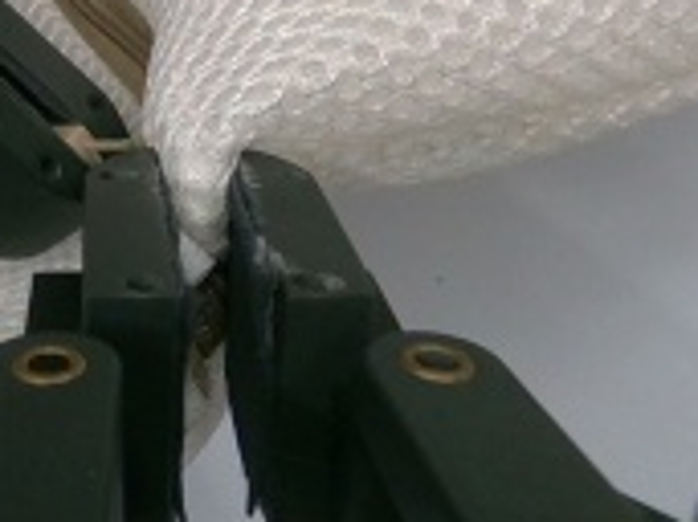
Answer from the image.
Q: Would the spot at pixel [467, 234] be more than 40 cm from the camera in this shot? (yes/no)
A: No
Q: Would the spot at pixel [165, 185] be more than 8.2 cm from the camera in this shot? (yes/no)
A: Yes
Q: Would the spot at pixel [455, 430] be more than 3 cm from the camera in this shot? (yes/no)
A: Yes
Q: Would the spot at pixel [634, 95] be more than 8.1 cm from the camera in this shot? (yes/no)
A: Yes
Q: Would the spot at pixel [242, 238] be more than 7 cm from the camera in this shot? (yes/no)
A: Yes
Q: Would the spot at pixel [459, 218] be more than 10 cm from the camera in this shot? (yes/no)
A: Yes
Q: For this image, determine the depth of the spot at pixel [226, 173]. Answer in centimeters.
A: 10.7 cm
